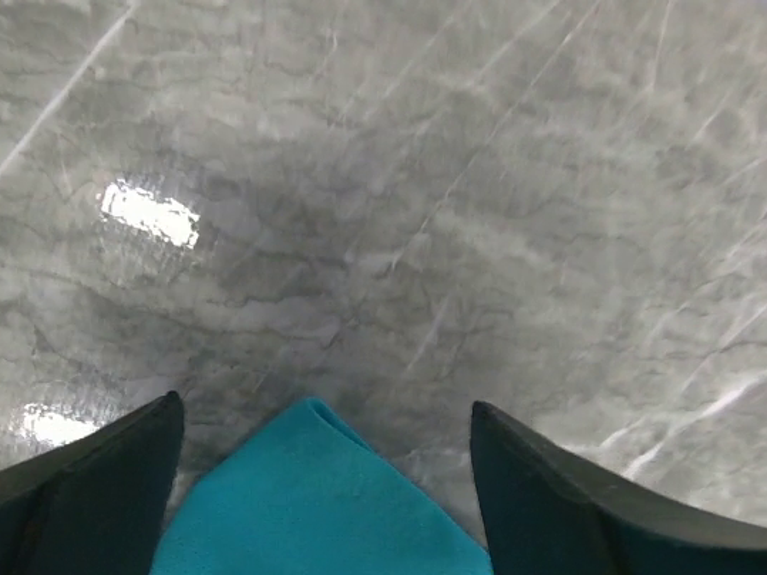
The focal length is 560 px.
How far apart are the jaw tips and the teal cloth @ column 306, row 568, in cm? 6.1 centimeters
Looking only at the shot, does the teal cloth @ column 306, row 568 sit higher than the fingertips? no
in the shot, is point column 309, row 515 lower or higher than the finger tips lower
